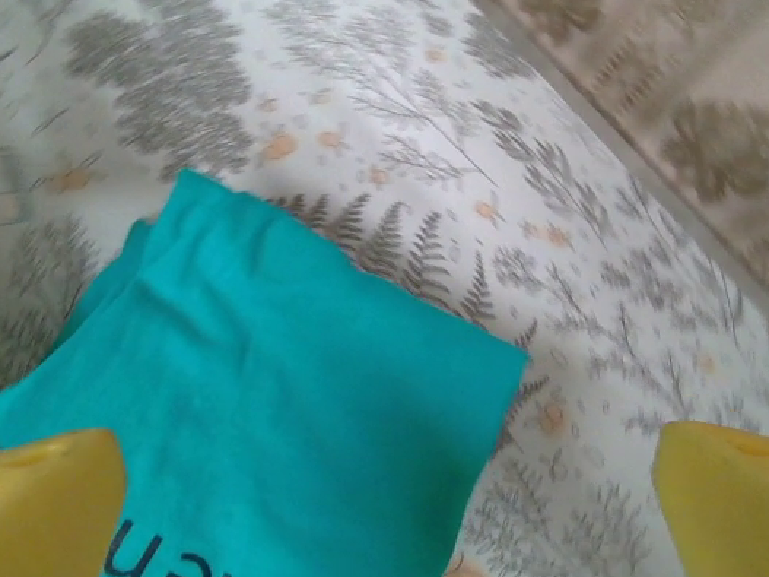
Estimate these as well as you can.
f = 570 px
For the fingers to line up with the teal cloth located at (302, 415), the hand should shift 2.6cm to the left.
To be level with the teal cloth, the gripper must still advance 7.0cm.
